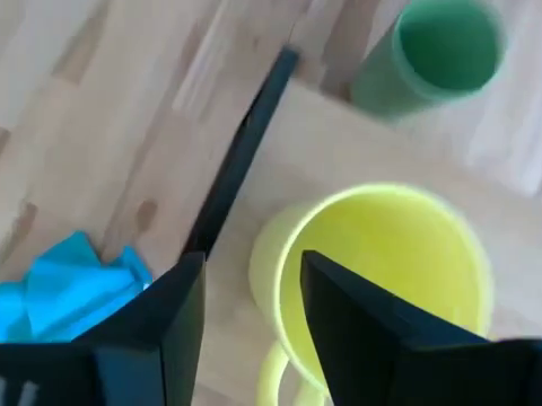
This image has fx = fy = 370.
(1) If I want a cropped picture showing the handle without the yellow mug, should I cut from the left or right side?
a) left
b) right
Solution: b
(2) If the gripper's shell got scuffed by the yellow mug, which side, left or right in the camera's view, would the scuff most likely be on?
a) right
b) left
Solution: a
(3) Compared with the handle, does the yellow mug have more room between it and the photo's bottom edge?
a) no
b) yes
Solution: b
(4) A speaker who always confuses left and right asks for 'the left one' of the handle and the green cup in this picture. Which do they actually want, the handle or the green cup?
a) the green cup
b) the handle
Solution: a
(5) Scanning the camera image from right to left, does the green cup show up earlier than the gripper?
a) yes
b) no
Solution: a
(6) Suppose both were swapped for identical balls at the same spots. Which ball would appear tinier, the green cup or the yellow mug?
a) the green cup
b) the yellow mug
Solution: a
